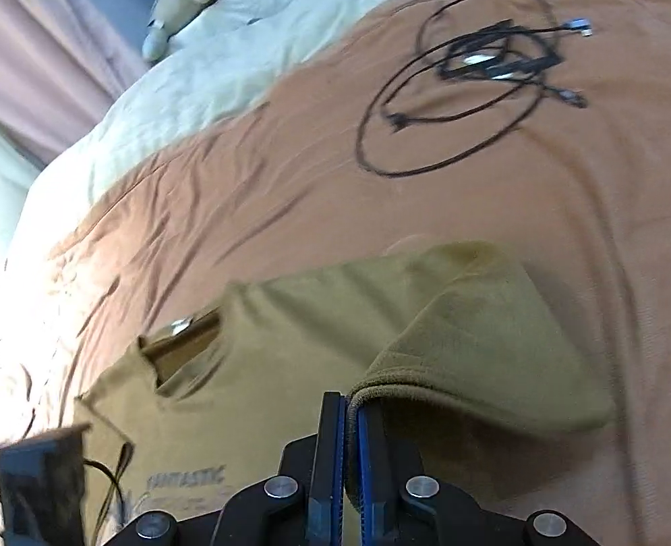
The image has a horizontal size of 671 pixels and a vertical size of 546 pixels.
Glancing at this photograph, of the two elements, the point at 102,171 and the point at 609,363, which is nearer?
the point at 609,363

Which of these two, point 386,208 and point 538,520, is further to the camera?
point 386,208

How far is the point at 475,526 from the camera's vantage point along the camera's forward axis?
0.063 metres

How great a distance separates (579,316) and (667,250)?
67 millimetres

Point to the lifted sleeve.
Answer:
(490,345)

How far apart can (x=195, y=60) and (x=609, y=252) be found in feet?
3.134

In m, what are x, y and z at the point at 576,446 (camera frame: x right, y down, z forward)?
(0.116, 0.082, 0.173)

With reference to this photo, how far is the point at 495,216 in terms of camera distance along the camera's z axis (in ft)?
0.892

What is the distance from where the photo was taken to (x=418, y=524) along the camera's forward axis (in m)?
0.071

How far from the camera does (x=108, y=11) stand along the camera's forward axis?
109.4 centimetres

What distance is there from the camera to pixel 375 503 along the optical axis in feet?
0.249

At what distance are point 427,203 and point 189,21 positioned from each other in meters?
1.233

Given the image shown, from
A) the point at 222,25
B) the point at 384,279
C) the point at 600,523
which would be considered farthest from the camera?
the point at 222,25

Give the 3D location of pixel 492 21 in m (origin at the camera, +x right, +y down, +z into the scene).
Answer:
(0.171, -0.283, 0.403)

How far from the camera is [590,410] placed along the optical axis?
16.8cm

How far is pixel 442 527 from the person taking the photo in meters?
0.065

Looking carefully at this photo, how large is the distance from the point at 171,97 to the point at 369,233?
693 millimetres

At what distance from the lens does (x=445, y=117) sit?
358 mm
